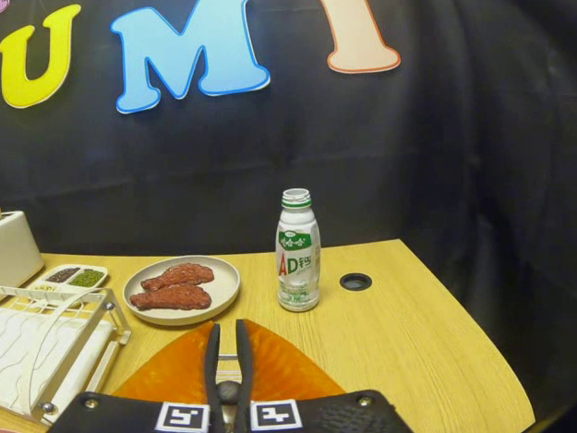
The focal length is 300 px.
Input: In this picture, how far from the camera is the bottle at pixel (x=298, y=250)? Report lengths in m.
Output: ~0.393 m
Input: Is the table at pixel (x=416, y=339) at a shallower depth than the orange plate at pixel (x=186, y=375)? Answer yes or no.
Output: no
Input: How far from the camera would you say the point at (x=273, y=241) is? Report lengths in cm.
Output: ~66.8 cm
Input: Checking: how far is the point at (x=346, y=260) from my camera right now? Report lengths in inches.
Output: ~23.6 in
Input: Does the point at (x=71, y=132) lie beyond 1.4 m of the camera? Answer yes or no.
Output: no
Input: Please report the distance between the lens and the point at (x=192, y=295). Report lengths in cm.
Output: ~45.3 cm
